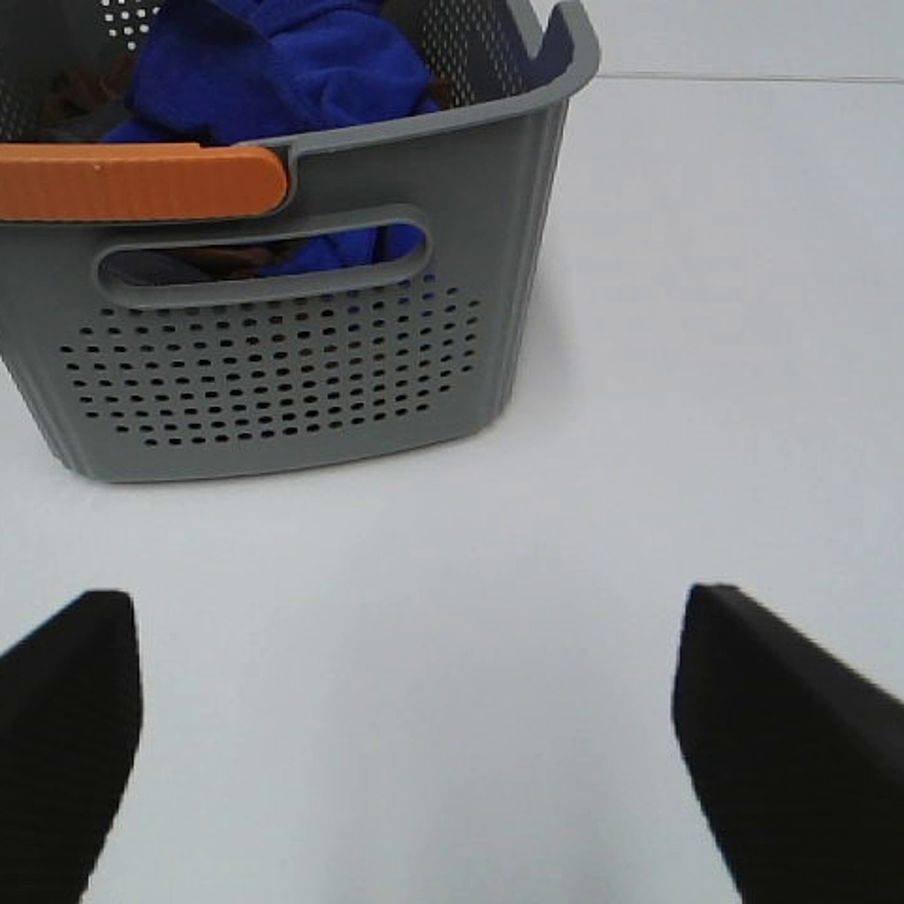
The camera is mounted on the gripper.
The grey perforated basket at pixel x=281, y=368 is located 0.27 metres from the end effector's fingertips.
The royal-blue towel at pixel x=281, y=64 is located 0.41 metres from the end effector's fingertips.
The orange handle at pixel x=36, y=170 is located 0.23 metres from the end effector's fingertips.
